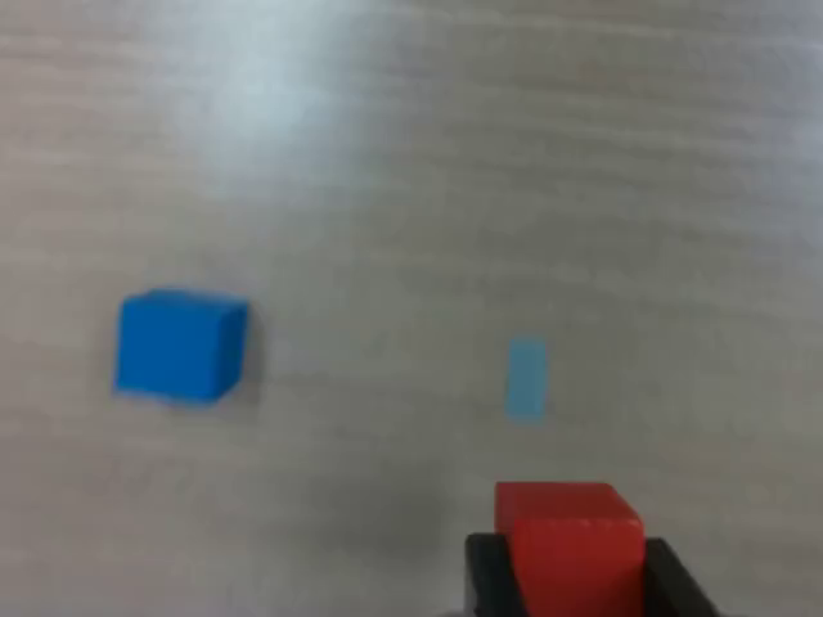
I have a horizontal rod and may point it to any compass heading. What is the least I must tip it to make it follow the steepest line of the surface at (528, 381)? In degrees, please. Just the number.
1
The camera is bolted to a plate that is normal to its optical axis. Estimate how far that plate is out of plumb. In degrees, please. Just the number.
80
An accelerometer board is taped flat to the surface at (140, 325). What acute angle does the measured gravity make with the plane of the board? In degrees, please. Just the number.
89
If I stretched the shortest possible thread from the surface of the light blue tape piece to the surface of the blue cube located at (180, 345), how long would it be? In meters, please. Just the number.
0.073
